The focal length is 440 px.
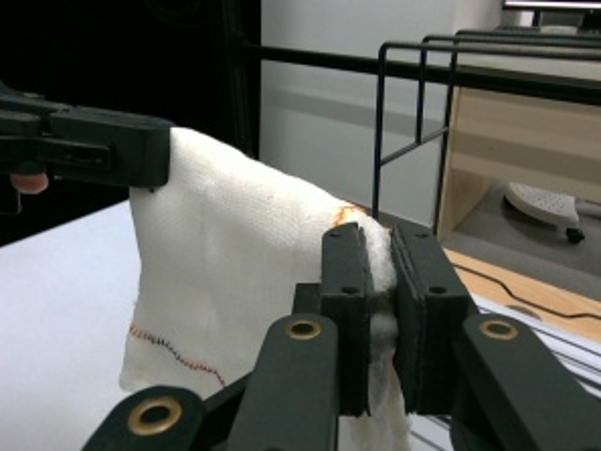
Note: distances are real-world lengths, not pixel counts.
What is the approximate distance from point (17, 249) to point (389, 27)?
4.202ft

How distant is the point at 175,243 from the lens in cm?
18.3

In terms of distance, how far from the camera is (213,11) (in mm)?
1508

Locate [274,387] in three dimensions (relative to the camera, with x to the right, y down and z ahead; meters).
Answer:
(-0.003, 0.021, 0.056)

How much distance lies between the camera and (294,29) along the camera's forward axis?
1696mm

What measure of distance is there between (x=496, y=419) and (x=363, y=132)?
1.69 metres

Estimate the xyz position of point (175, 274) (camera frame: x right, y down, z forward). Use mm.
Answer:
(-52, 20, 188)

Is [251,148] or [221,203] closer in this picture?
[221,203]

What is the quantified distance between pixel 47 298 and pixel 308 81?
57.59 inches

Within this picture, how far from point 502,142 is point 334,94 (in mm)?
654

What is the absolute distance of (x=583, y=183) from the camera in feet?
4.19

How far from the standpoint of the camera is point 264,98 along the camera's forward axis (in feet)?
6.43

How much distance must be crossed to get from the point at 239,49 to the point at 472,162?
89.8 centimetres

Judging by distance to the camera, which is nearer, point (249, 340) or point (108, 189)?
point (249, 340)

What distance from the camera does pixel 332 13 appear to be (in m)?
1.56

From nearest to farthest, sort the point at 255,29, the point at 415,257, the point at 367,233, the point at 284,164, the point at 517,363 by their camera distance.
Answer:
the point at 517,363 < the point at 415,257 < the point at 367,233 < the point at 255,29 < the point at 284,164

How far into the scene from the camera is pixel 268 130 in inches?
79.48

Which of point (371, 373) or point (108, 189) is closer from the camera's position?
point (371, 373)

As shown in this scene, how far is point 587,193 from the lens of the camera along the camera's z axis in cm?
128.0

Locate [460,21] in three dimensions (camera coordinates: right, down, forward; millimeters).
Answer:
(500, -639, 1337)

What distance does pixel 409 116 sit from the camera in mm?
1525

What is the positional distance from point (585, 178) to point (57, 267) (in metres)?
1.38

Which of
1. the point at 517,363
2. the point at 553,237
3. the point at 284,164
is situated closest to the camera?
the point at 517,363
